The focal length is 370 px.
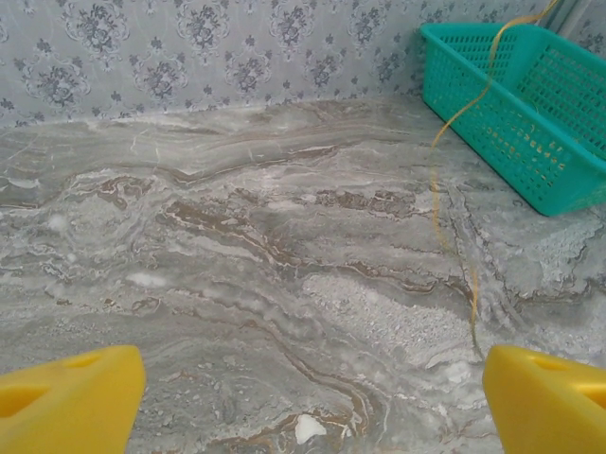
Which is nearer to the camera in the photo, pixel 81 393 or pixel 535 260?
pixel 81 393

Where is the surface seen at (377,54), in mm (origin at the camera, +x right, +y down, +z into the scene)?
(108, -268, 572)

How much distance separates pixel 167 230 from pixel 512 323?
1.108 ft

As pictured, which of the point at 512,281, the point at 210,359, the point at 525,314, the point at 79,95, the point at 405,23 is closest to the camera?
the point at 210,359

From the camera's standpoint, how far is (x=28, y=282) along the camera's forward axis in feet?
0.99

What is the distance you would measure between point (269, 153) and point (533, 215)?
33.3 centimetres

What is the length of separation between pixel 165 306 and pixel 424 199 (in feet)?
1.01

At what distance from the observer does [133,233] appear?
34.9 cm

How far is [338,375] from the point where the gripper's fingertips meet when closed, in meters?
0.21

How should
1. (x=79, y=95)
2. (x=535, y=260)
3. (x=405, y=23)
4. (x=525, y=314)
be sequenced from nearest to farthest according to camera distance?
(x=525, y=314) → (x=535, y=260) → (x=79, y=95) → (x=405, y=23)

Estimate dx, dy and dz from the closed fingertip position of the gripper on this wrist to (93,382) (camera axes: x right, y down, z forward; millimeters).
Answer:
(-45, -3, -18)

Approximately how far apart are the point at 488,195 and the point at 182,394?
1.341 feet

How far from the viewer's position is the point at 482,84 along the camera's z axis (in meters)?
0.46

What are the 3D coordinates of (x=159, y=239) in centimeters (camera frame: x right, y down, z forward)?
(-13.9, 1.1, 34.9)

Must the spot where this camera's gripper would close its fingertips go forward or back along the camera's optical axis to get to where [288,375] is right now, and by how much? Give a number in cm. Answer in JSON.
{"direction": "forward", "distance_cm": 18.9}

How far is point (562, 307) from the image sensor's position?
36.2 centimetres

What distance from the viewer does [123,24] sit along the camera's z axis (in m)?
0.41

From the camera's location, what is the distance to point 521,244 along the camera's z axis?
414 millimetres

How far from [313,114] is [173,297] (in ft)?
1.10

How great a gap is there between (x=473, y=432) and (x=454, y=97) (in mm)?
424

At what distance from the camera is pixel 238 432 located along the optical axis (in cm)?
25.1

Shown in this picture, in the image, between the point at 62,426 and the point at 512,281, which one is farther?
the point at 512,281

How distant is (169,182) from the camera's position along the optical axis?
40.1cm

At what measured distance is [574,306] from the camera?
36.5 centimetres

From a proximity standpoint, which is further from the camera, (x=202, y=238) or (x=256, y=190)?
(x=256, y=190)

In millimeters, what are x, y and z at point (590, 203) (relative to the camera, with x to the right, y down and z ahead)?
(348, -29, 453)

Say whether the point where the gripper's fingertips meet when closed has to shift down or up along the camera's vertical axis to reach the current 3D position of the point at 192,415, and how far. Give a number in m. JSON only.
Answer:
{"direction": "down", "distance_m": 0.095}
